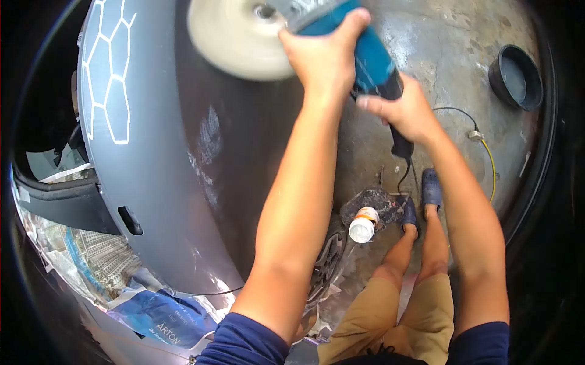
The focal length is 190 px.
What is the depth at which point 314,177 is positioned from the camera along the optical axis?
0.217 meters

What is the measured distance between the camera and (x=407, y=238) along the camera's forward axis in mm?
754

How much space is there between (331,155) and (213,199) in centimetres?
19.7

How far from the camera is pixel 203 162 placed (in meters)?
0.251

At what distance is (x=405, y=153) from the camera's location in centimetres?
34.0

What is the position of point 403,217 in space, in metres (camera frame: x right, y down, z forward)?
(0.544, 0.164, 0.859)

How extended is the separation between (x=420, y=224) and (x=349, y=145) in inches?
24.28

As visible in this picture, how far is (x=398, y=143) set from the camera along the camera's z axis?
1.094ft

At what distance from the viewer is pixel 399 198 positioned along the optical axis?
0.927 m

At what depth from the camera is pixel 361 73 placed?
0.198m

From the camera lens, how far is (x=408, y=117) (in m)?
0.216

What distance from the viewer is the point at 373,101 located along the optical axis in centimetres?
22.1

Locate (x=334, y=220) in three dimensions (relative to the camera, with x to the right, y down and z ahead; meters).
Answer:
(0.183, 0.180, 0.956)

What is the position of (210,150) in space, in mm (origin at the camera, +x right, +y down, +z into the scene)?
(-134, -54, 259)
